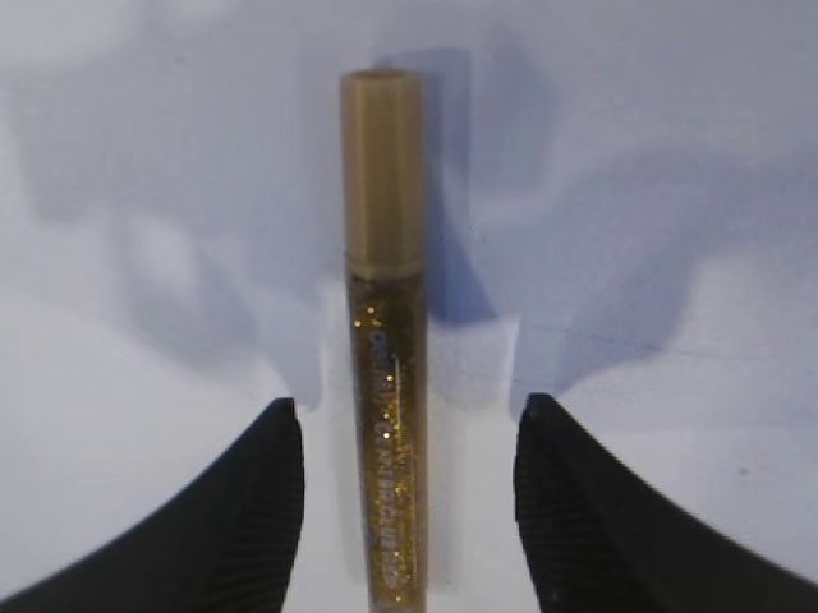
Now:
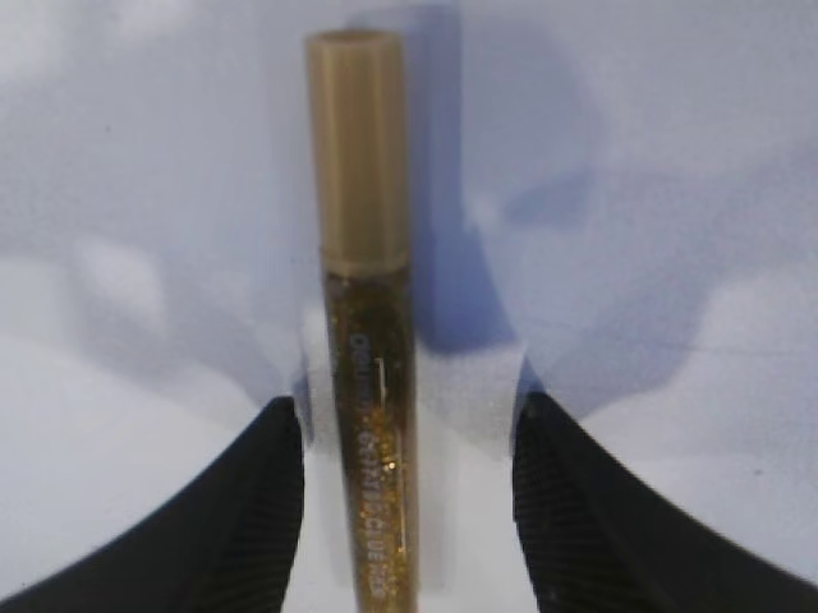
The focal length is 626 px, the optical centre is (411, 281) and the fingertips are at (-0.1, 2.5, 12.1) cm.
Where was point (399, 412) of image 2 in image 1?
[412, 406]
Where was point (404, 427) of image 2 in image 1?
[416, 419]
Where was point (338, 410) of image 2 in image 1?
[356, 401]
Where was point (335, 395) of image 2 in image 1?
[354, 385]
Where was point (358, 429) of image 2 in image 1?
[375, 420]
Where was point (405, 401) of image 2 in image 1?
[417, 395]
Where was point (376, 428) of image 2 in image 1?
[391, 419]
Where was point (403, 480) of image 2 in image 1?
[414, 471]
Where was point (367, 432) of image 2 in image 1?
[382, 422]
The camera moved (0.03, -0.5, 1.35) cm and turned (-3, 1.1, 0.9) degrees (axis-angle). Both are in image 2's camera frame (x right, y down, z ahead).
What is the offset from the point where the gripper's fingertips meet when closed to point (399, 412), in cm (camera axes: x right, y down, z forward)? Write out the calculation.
Same point in image 1: (412, 406)
Lens distortion: small
With the camera's turn undone = (412, 406) rotated by (3, -1.1, -0.9) degrees = (402, 372)
Parallax in y = 372 - 412 = -40 px
Pixels from centre = 372 - 281 = 91 px
Depth = (focal length · move down - pixels from centre · move ahead) / parallax = (626 · (-0.5) - 91 · 1.35) / (-40) = (-313 - 122.85) / (-40) = -435.85 / (-40) = 10.9 cm
Right of the camera = (x - centre x) · depth / focal length = (399 - 411) · 10.9 / 626 = -0.2 cm
Down from the camera = (y - centre y) · depth / focal length = (412 - 281) · 10.9 / 626 = 2.3 cm
Offset = (right, down, depth) - fingertips = (-0.2, 2.3, 10.9) - (-0.1, 2.5, 12.1) = (-0.1, -0.2, -1.2) cm
If I closed now, would that point be between the fingertips? yes
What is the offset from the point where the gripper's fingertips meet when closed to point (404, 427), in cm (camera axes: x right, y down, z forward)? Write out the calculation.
Same point in image 1: (416, 419)
Lens distortion: small
With the camera's turn undone = (416, 419) rotated by (3, -1.1, -0.9) degrees = (406, 385)
Parallax in y = 385 - 427 = -42 px
Pixels from centre = 385 - 281 = 104 px
Depth = (focal length · move down - pixels from centre · move ahead) / parallax = (626 · (-0.5) - 104 · 1.35) / (-42) = (-313 - 140.4) / (-42) = -453.4 / (-42) = 10.8 cm
Right of the camera = (x - centre x) · depth / focal length = (404 - 411) · 10.8 / 626 = -0.1 cm
Down from the camera = (y - centre y) · depth / focal length = (427 - 281) · 10.8 / 626 = 2.5 cm
Offset = (right, down, depth) - fingertips = (-0.1, 2.5, 10.8) - (-0.1, 2.5, 12.1) = (0.0, 0.0, -1.3) cm
If I closed now, would that point be between the fingertips? yes
